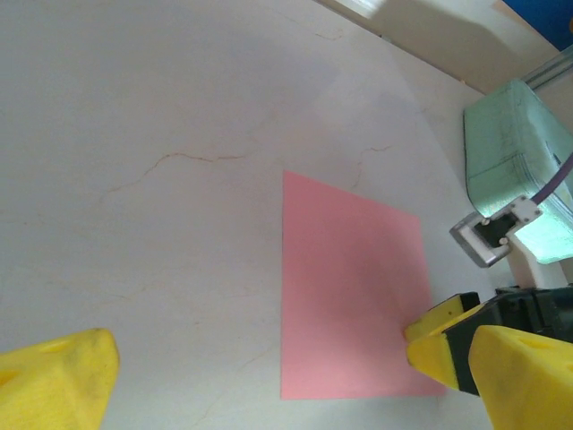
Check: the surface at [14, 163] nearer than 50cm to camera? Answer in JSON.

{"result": true}

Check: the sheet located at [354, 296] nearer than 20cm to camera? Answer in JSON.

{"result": false}

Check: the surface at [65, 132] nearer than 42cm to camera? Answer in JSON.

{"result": true}

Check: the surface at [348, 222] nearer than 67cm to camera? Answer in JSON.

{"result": true}

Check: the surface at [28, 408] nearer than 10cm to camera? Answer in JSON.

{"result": true}

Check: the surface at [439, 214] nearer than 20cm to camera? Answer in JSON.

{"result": false}

